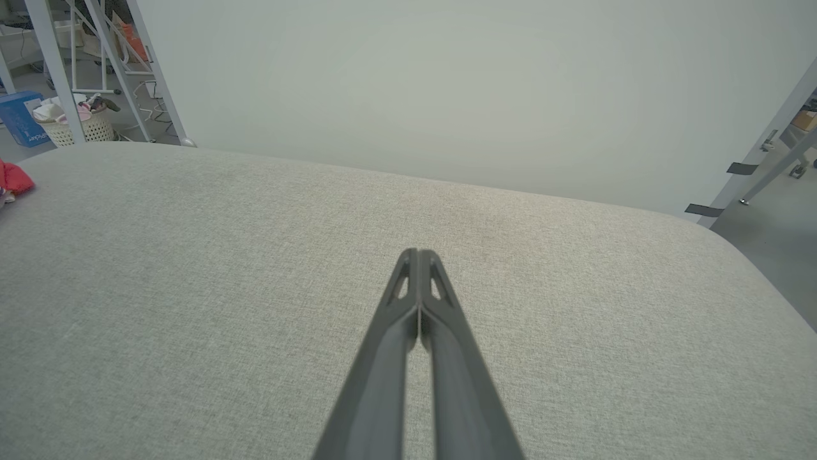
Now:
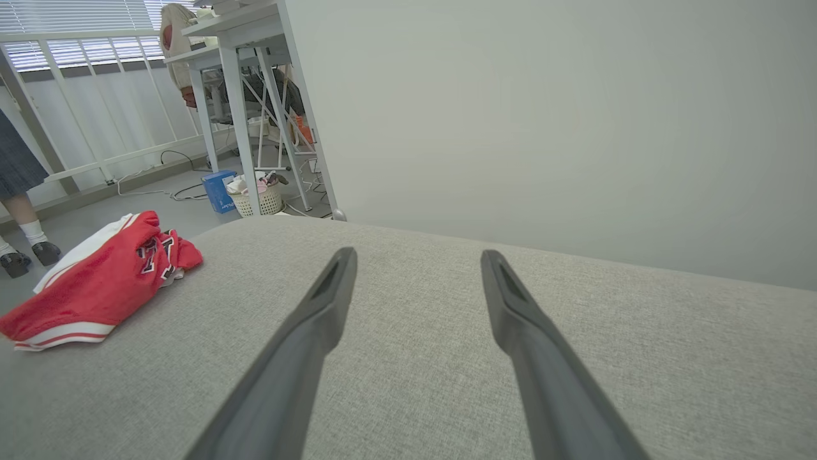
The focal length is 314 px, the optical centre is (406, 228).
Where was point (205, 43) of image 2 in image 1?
out of view
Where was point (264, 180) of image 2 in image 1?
[86, 105]
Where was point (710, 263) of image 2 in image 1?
[487, 181]
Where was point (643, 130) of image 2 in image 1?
[443, 79]
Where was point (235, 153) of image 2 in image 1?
[35, 68]
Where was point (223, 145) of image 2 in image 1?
[17, 56]
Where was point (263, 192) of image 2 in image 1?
[87, 120]
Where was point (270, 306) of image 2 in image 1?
[122, 215]
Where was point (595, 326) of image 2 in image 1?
[379, 210]
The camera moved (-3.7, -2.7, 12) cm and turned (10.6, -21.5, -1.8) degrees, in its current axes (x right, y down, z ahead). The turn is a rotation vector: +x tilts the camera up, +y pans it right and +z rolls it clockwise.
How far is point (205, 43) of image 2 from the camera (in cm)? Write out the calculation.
Match in image 1: out of view, so can't triangulate
Depth ≈ 132.7 cm
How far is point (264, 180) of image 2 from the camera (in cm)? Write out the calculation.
Match in image 1: (86, 105)
Lens distortion: too large to triangulate
Depth ≈ 161.6 cm
